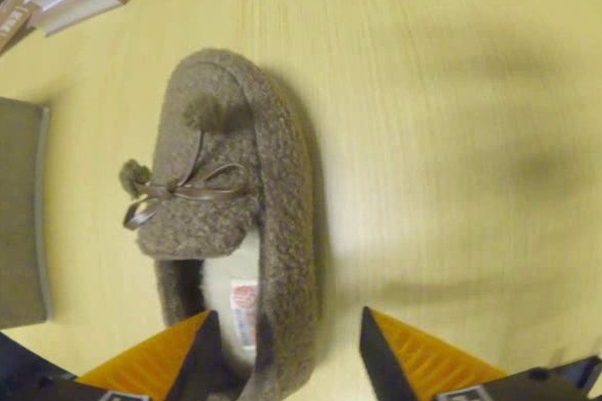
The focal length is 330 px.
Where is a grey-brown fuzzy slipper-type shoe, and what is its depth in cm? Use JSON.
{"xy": [220, 214], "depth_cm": 15.0}
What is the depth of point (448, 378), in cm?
8.0
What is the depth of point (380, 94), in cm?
20.9
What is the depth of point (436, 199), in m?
0.194
